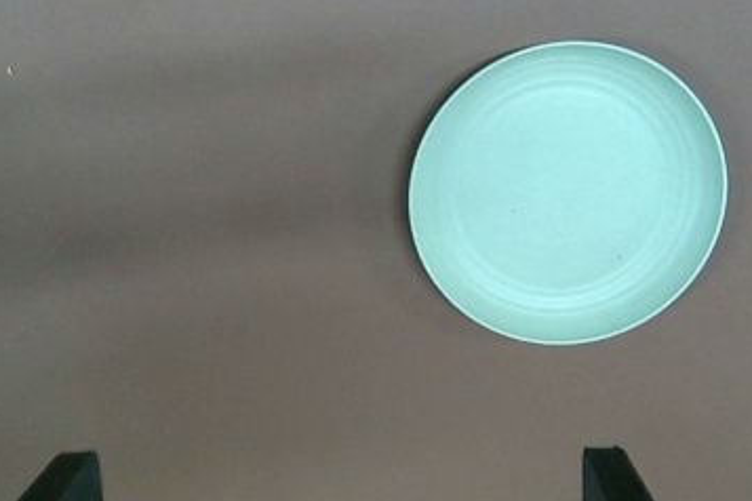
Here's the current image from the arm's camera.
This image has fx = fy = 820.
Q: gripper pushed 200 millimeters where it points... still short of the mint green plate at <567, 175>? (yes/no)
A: yes
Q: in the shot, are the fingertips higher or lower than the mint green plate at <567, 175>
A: The fingertips are lower in the shot.
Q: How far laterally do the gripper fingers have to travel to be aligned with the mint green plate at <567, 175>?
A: That's 13.7 centimeters to the right.
